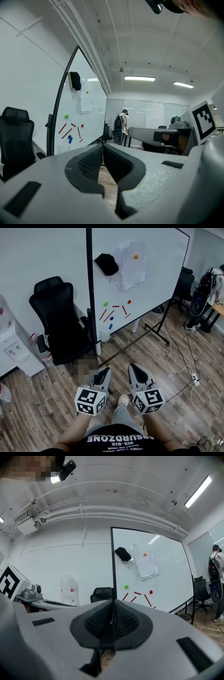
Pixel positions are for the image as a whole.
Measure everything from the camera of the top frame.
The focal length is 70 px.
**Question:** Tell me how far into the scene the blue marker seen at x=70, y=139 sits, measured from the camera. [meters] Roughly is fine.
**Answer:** 0.3 m.

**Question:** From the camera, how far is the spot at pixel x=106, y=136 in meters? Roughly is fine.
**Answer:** 2.8 m.

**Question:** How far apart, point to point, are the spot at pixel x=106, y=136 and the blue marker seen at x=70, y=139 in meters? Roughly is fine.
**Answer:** 2.7 m.

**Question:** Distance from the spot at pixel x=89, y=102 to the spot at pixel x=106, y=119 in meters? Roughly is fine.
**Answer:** 2.7 m.

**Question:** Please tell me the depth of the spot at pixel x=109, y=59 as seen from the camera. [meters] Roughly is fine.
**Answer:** 2.4 m.

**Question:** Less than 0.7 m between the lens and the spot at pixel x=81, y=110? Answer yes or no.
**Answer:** Yes.

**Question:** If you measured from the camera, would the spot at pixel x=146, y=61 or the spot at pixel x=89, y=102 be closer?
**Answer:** The spot at pixel x=89, y=102.

